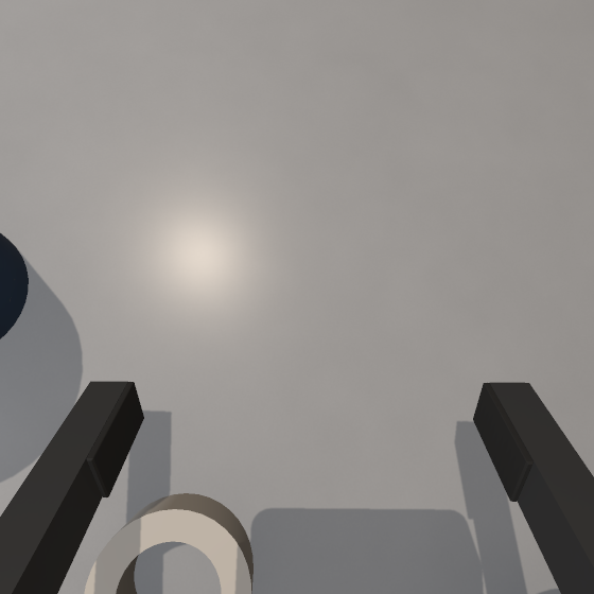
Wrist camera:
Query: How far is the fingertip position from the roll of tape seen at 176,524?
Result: 5.7 cm
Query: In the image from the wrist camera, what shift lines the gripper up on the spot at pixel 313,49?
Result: Right 0.2 cm; up 9.6 cm
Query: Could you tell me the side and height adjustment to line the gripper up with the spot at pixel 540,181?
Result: Right 10.6 cm; up 4.4 cm
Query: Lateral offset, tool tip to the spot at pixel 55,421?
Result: Left 9.2 cm
